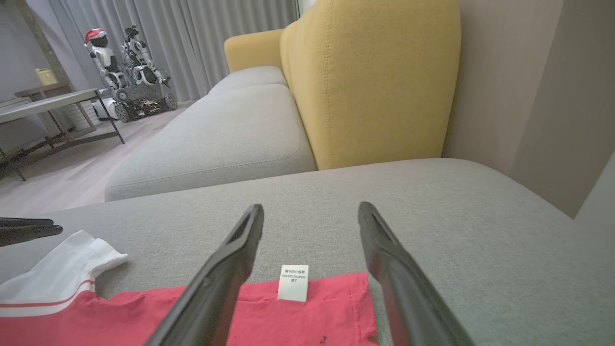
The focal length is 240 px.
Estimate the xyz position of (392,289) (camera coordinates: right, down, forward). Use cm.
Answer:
(2.6, 3.0, 7.2)

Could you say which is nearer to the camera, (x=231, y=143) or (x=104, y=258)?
(x=104, y=258)

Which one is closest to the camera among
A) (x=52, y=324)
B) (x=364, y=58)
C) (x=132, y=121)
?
(x=52, y=324)

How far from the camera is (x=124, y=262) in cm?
27.4

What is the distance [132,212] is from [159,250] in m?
0.14

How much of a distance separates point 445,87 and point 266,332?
54.9 centimetres

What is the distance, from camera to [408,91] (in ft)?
1.57

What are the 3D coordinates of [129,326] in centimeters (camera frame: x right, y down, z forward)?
(-16.1, 12.1, 20.7)

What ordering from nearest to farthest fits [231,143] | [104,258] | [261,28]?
[104,258] → [231,143] → [261,28]

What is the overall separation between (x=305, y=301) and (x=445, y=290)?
12.6 cm

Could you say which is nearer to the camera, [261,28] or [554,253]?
[554,253]

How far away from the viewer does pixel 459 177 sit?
0.37 m

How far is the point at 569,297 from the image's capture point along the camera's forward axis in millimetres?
194

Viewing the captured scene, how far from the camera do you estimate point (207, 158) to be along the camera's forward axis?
60.6 cm

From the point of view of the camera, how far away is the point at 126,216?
0.37 m

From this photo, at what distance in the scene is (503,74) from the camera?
1.340 ft

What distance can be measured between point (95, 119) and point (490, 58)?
3831mm

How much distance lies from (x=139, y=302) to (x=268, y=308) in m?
0.12

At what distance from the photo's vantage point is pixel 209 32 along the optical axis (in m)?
3.05

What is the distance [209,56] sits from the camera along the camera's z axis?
3.19 meters

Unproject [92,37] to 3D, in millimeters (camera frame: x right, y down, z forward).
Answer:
(-2532, -1826, 2643)

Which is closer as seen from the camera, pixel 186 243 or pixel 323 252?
pixel 323 252

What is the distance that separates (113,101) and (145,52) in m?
0.70
